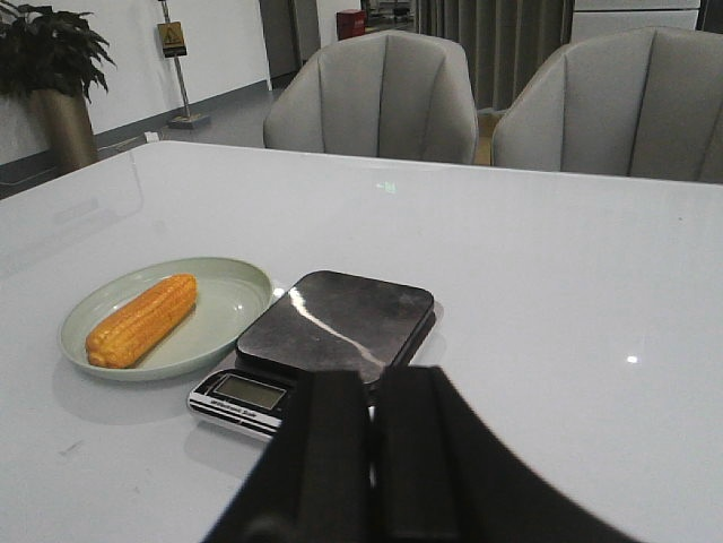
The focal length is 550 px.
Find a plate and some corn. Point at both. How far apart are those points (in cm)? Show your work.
Plate: pixel (234, 289), depth ~ 59.7 cm
Corn: pixel (131, 330), depth ~ 48.8 cm
Difference across the image ~ 7.1 cm
Depth difference = 59.7 - 48.8 = 10.9 cm
Total distance = sqrt(difference across the image**2 + depth difference**2) = sqrt(7.1**2 + 10.9**2) = 13.0 cm
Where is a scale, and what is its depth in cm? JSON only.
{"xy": [337, 321], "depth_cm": 47.7}
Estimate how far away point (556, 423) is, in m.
0.412
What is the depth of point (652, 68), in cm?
105.0
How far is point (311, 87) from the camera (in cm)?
127.7
